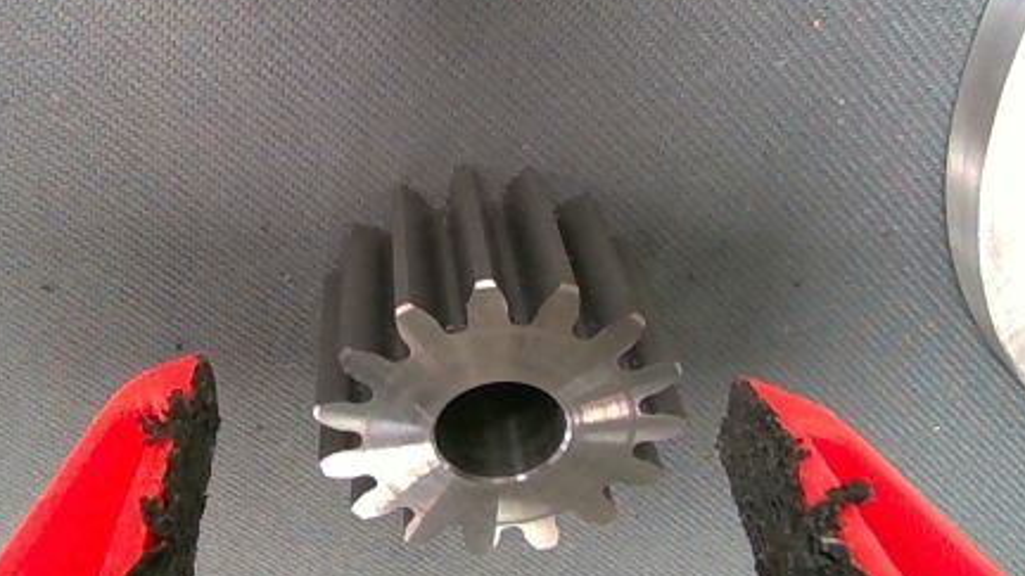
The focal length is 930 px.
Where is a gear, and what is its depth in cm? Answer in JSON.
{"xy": [494, 359], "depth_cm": 9.7}
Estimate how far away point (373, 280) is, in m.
0.11
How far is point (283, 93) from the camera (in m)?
0.11
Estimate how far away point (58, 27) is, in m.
0.10
